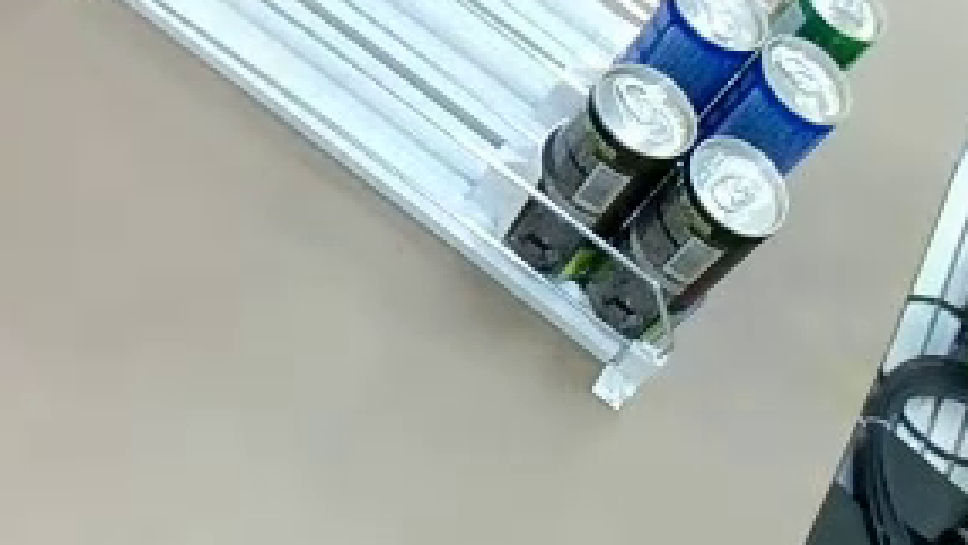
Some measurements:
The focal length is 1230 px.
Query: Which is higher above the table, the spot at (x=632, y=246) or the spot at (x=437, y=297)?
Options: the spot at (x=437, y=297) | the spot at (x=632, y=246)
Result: the spot at (x=632, y=246)
